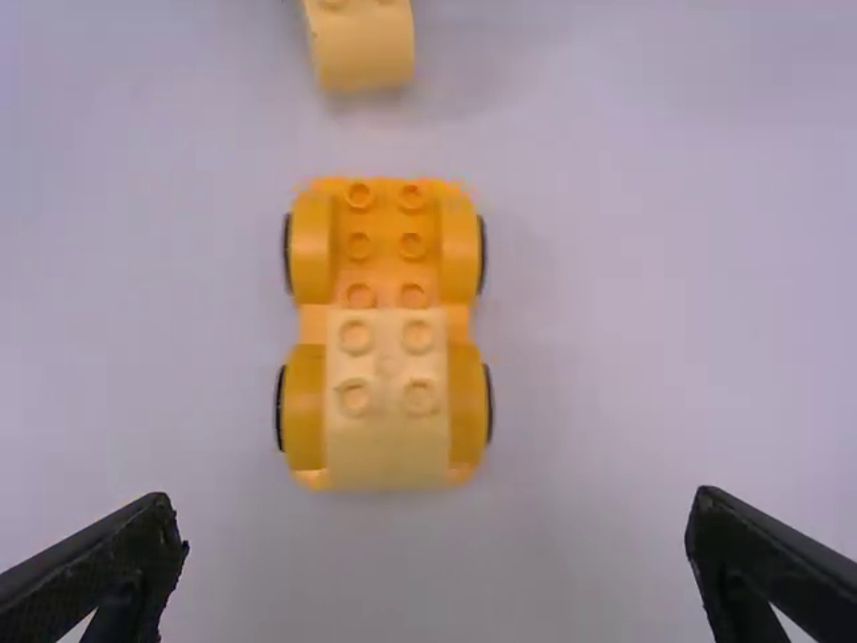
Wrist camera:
[INFO] forward distance from the fingertips along the approach axis to the pale yellow block seen at (387, 402): 4.2 centimeters
[INFO] sideways move to the pale yellow block seen at (387, 402): 1.2 centimeters left
